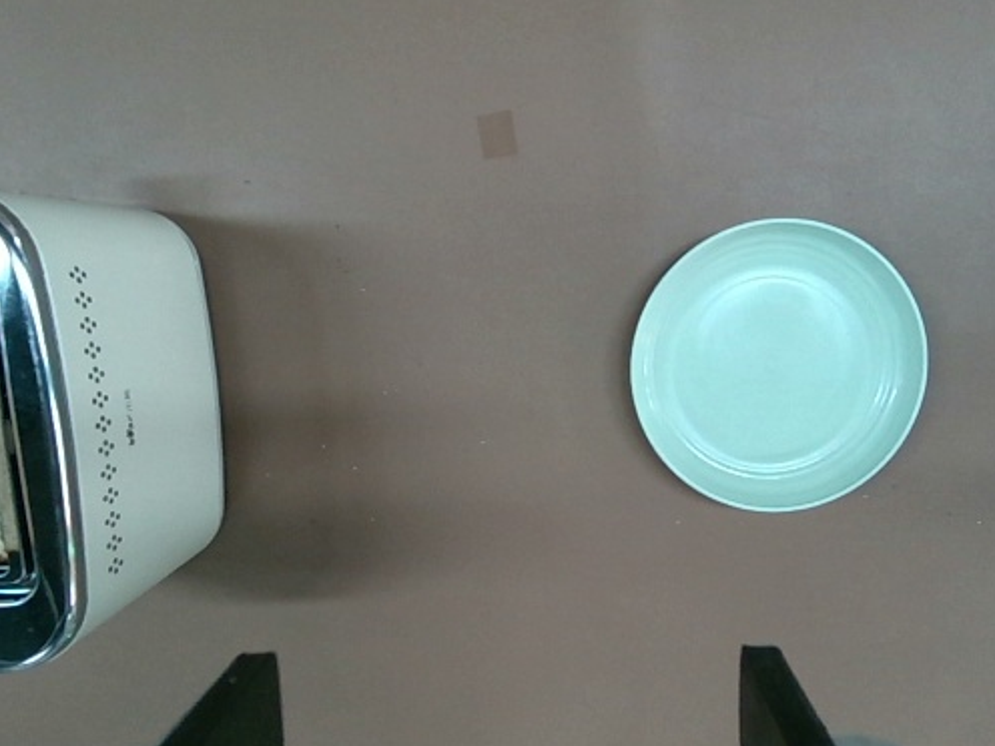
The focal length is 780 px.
to line up with the gripper, the toaster should go in the frame to the right.
Gripper direction (vertical, image) to get closer to the toaster: up.
